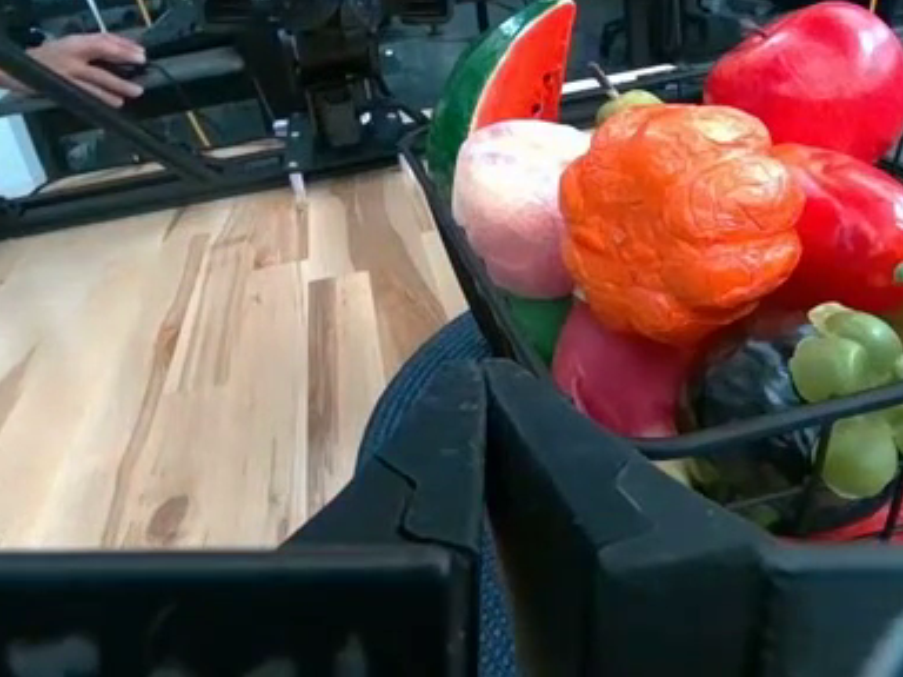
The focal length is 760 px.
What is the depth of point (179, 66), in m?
1.085
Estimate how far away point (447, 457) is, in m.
0.073
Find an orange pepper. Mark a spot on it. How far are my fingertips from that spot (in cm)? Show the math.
Where the fingertips would meet: pixel (490, 387), depth ≈ 10.9 cm
Orange pepper: pixel (680, 200), depth ≈ 22.1 cm
Forward = object depth - fingertip depth = 22.1 - 10.9 = 11.2 cm
Right of the fingertips ≈ 6.6 cm
Down from the fingertips ≈ -3.5 cm
Distance = √(forward² + right² + down²) = √(11.2² + 6.6² + (-3.5)²) = 13.5 cm
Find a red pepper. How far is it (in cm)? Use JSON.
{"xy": [868, 247], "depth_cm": 23.5}
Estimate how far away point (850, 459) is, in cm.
18.6
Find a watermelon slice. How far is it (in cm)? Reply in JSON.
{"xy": [504, 83], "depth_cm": 35.2}
